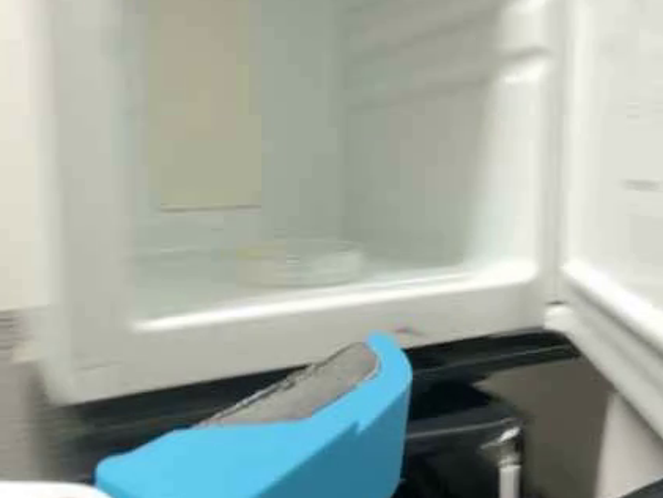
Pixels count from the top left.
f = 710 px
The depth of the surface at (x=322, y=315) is 40 centimeters.
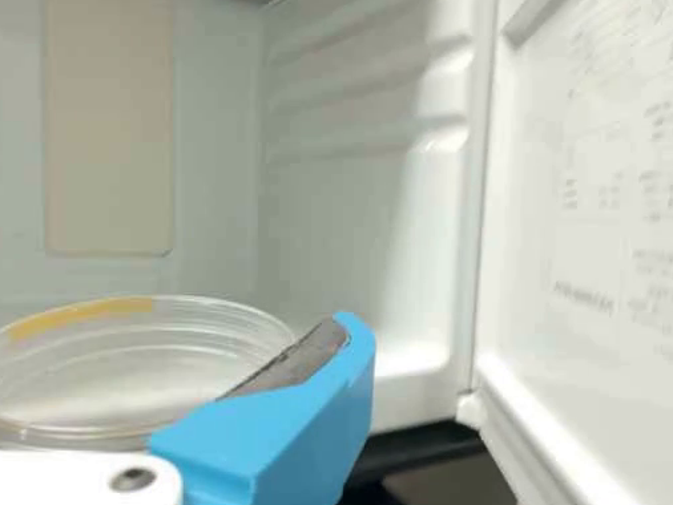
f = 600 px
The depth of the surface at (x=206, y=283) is 55 centimeters.
